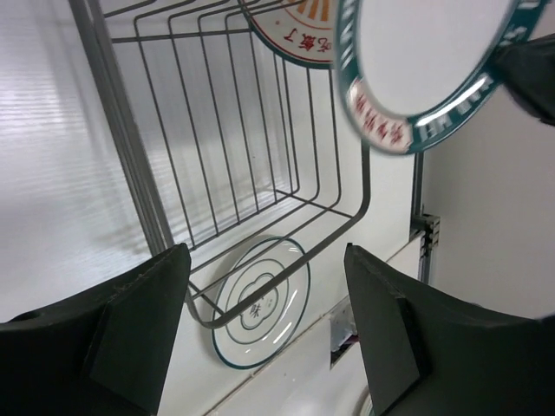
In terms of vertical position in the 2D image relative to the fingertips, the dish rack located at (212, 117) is further up.
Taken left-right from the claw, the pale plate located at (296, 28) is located 1 in to the right.
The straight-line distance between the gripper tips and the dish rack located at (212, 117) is 9 in.
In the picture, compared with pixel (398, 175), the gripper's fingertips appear lower.
